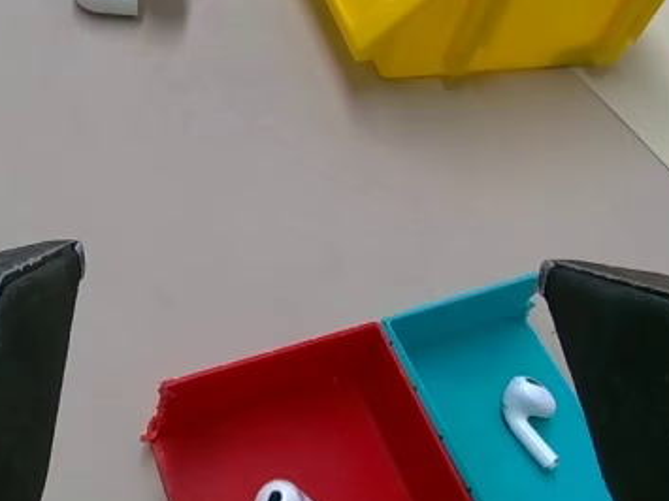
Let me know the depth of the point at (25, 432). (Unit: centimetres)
7.5
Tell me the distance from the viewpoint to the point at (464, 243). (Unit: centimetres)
30.3
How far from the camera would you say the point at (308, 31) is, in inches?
14.3
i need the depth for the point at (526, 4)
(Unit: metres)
0.330
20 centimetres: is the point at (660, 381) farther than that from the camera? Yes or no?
No
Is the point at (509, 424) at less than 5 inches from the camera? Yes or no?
No
